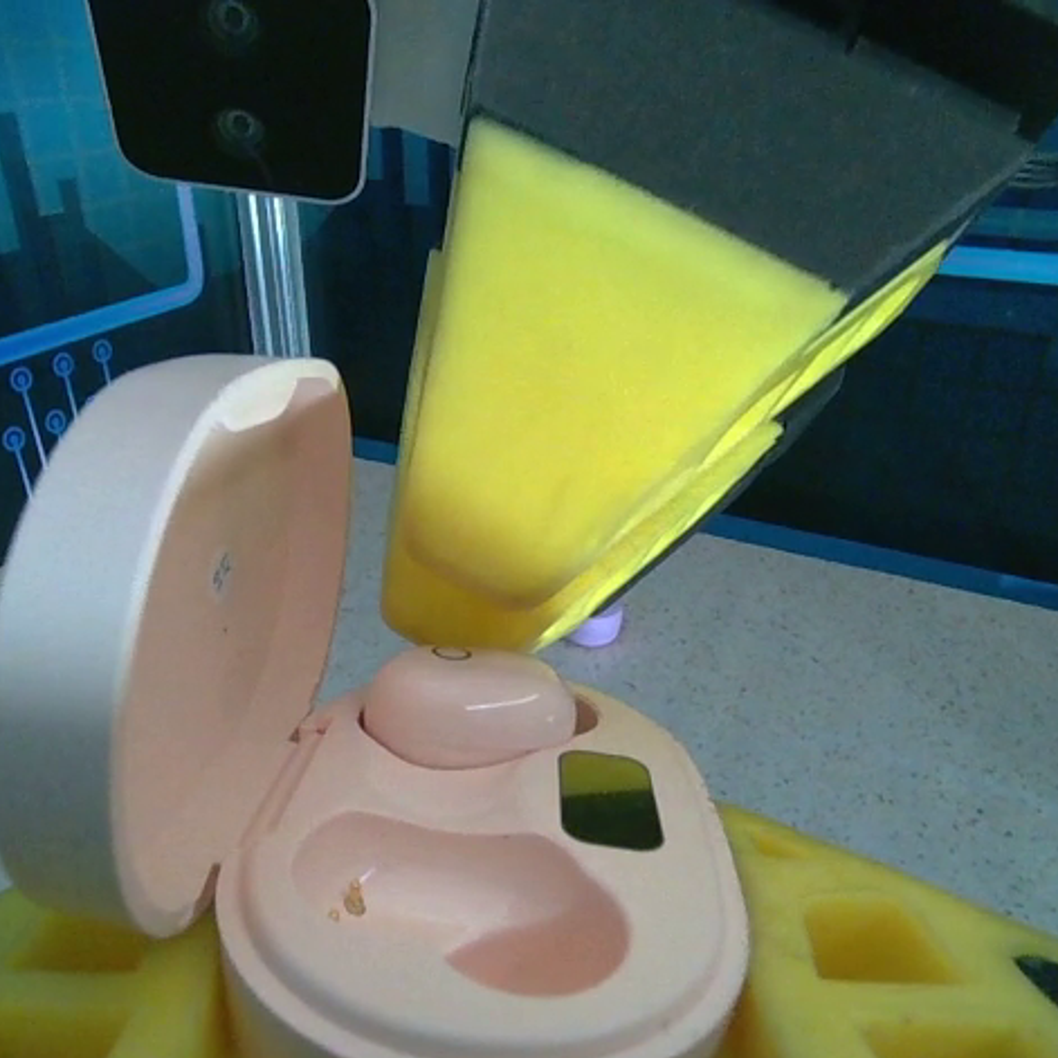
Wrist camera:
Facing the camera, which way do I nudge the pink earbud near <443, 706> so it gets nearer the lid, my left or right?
right
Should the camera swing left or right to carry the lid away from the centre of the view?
right
